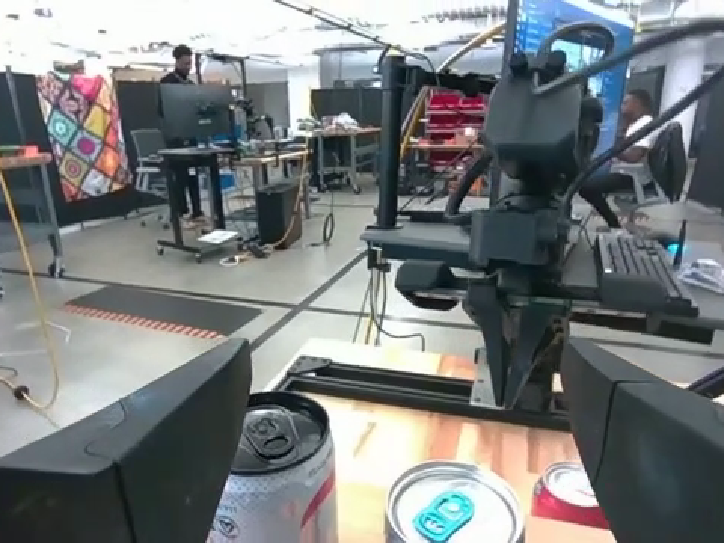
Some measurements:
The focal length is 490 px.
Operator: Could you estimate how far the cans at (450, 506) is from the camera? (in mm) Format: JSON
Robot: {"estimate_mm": 183}
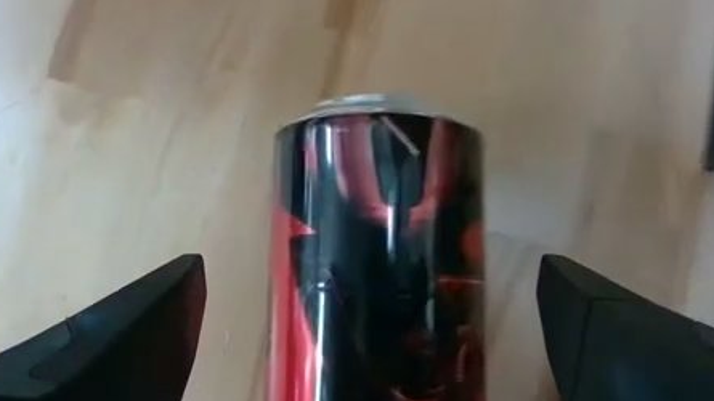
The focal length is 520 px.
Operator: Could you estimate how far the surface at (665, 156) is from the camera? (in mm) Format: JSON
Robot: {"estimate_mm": 201}
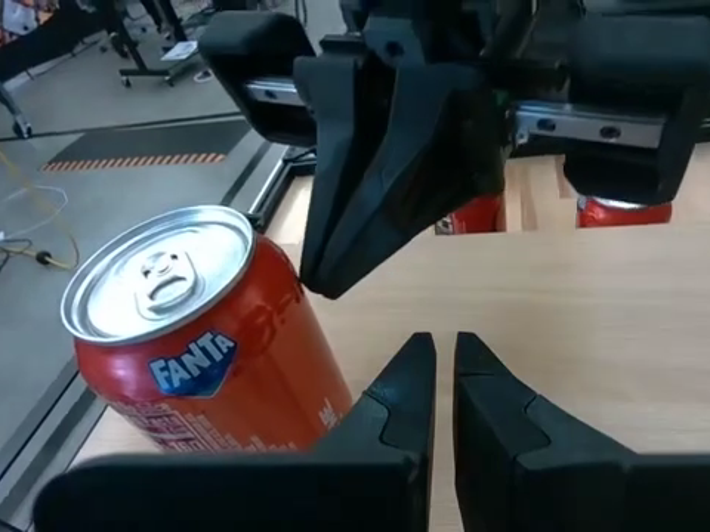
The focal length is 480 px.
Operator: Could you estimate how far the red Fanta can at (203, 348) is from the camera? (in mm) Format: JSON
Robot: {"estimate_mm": 124}
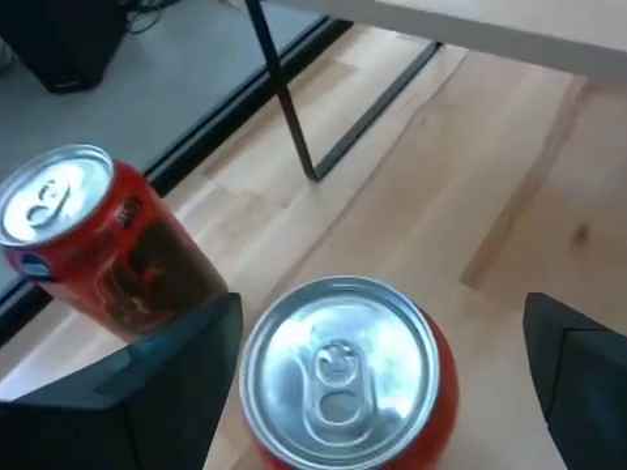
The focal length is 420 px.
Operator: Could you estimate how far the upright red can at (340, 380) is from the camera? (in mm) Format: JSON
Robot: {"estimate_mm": 109}
